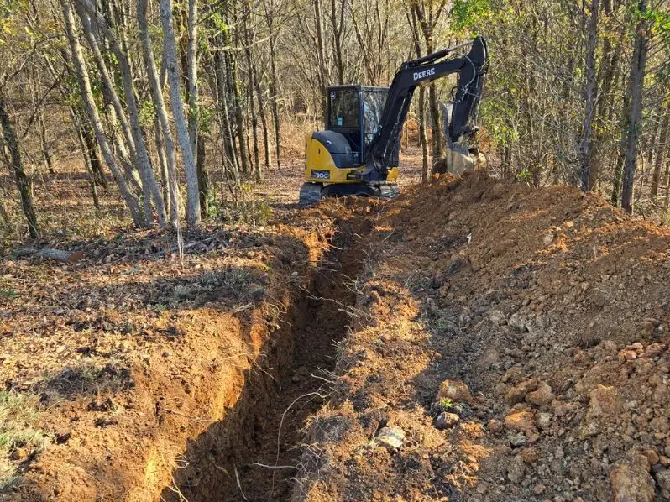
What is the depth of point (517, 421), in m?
3.760
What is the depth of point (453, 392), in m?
4.203
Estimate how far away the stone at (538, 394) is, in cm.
390.2
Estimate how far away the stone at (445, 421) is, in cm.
392.8
